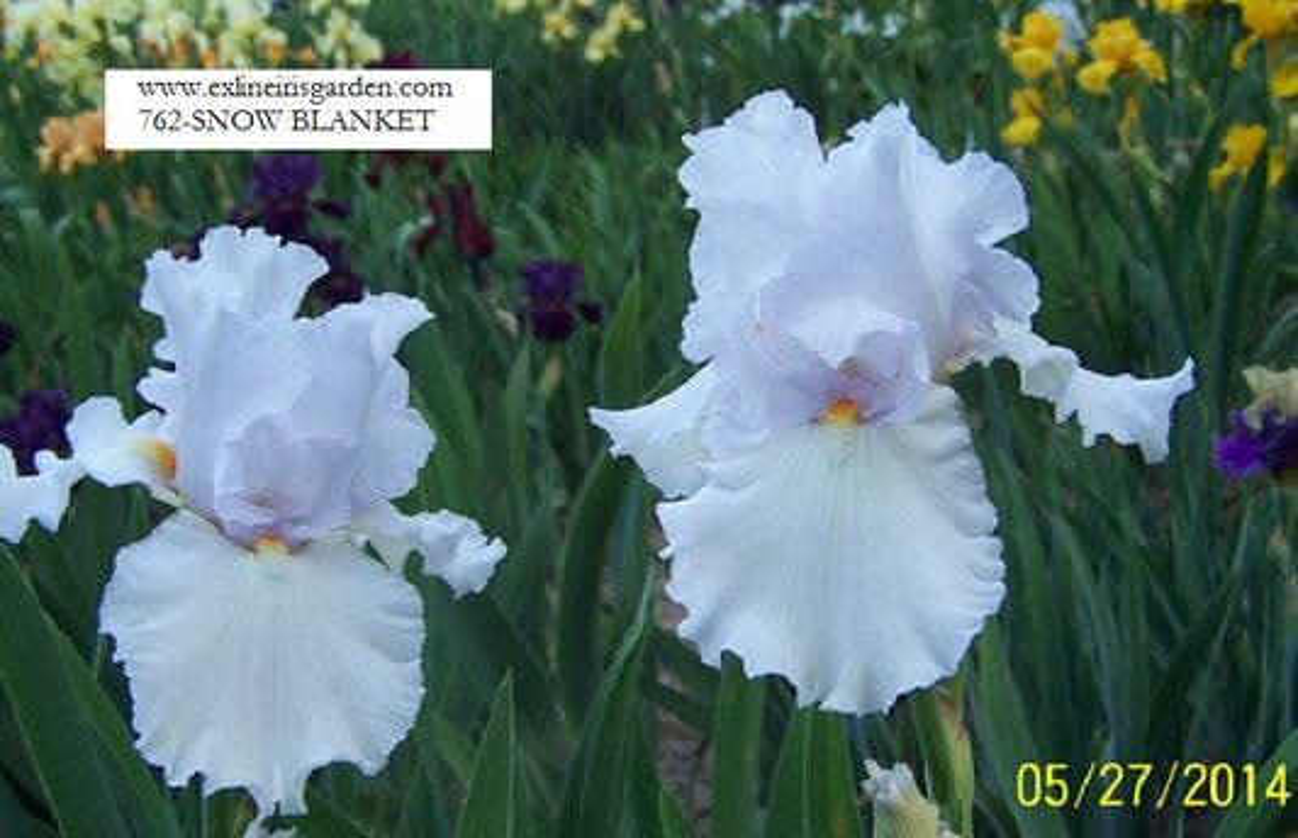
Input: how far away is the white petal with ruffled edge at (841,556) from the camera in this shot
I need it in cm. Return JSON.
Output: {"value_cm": 62.1}
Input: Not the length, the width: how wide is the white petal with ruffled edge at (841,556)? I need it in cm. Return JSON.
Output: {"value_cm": 8.6}
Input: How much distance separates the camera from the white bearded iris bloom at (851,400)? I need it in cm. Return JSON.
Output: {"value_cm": 65.0}
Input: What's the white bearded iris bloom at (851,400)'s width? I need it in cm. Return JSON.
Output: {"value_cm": 15.5}
